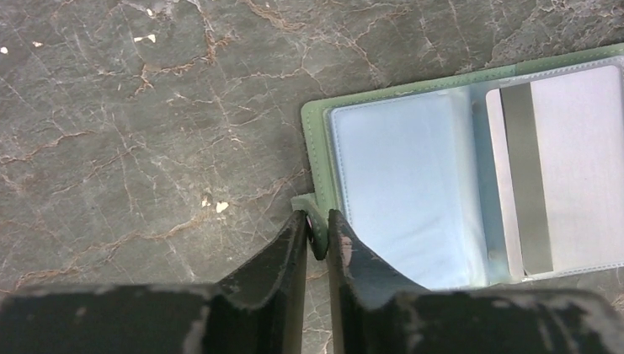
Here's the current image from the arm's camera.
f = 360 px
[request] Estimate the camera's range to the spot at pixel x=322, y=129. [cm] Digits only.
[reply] 16
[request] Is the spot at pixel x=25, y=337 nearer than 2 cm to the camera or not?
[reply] No
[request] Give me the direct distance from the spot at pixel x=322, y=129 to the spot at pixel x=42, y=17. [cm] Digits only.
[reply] 13
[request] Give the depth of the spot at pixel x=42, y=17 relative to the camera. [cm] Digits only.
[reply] 15
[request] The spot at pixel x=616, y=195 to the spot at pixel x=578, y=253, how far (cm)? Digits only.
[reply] 3
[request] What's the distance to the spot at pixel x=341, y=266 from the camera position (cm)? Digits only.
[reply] 9
